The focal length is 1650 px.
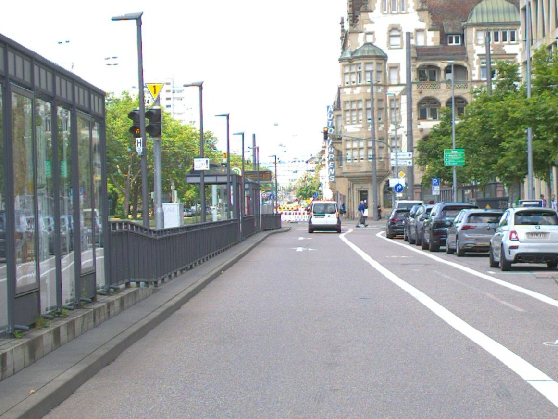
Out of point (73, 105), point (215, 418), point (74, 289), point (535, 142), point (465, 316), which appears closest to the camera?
point (215, 418)

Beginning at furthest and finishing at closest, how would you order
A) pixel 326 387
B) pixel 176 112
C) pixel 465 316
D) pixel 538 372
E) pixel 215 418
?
pixel 176 112 → pixel 465 316 → pixel 538 372 → pixel 326 387 → pixel 215 418

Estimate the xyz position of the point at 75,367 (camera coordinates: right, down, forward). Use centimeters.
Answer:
(-175, 135, 1421)

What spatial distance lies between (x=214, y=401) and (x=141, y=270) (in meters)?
10.3

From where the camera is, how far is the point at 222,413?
39.6 feet

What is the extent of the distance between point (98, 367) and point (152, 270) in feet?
33.9

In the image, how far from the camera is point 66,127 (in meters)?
17.0

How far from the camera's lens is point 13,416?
10981 millimetres

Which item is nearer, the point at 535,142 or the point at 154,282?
the point at 154,282

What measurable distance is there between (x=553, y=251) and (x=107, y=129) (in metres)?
20.2

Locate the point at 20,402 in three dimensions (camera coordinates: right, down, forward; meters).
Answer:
(-1.84, 1.36, 11.76)

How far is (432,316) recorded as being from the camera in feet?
75.2

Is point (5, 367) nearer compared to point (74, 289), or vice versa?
point (5, 367)

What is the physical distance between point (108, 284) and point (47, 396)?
24.7ft

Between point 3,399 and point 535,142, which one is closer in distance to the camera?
point 3,399

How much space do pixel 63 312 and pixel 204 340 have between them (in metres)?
2.20

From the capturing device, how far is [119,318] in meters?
19.6

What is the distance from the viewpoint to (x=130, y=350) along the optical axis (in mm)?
16460

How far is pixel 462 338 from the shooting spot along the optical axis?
19.0 metres

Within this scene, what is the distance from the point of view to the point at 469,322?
21574 mm

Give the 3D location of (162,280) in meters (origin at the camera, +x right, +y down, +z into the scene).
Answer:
(-1.84, 1.12, 26.09)

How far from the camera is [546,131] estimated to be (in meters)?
54.2

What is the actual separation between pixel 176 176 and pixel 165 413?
64.0ft
